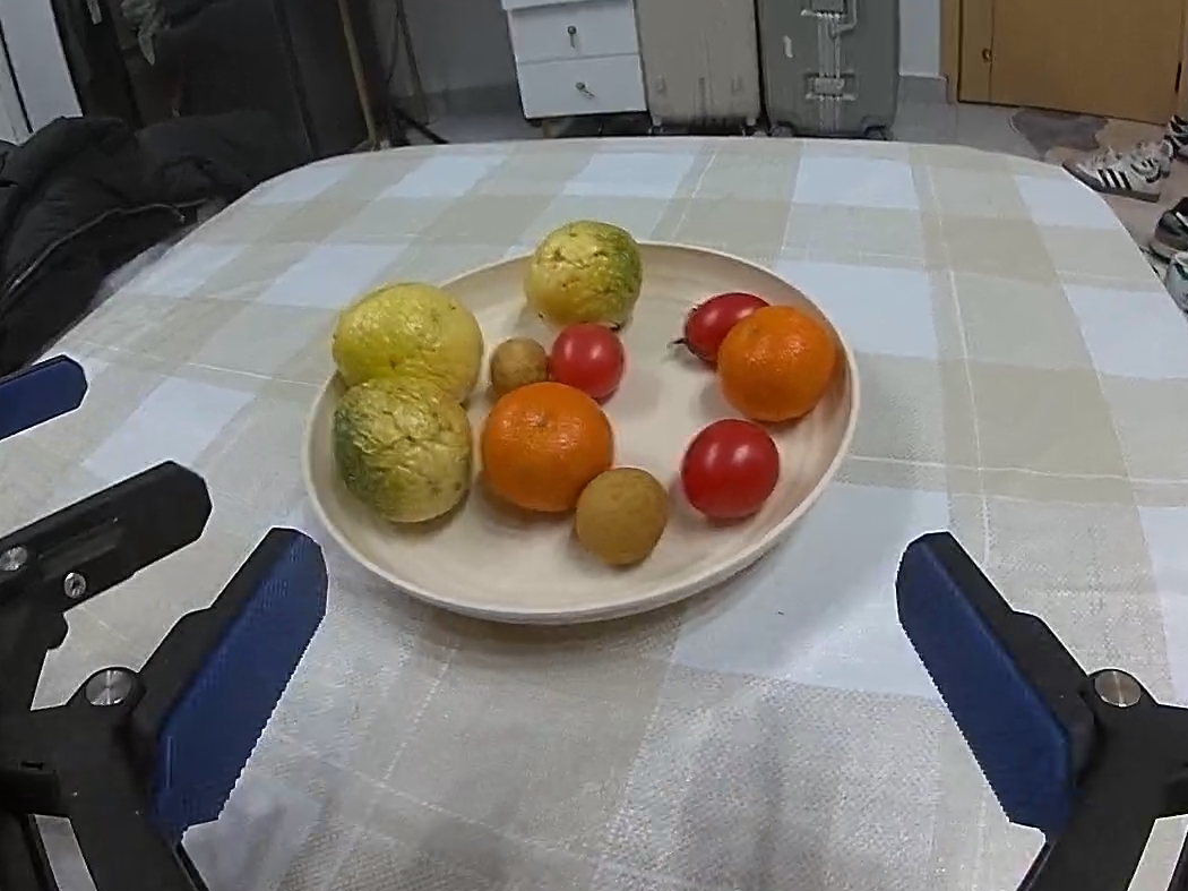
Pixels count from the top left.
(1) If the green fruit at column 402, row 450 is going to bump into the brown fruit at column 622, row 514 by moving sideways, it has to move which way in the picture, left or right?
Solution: Right.
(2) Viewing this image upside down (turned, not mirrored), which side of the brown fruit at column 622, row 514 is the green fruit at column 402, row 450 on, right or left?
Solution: Right.
